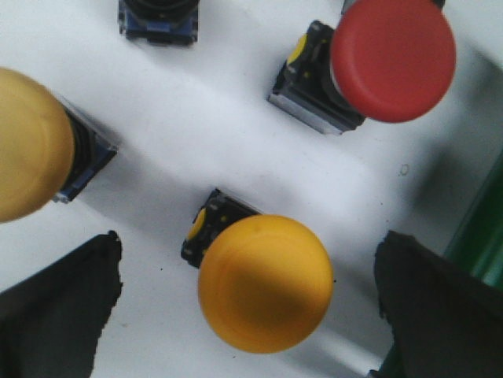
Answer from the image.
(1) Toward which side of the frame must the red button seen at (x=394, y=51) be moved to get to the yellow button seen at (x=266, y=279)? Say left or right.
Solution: Left.
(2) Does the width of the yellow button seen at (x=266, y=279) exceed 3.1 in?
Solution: No.
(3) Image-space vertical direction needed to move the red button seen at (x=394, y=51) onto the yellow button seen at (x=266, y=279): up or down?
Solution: Down.
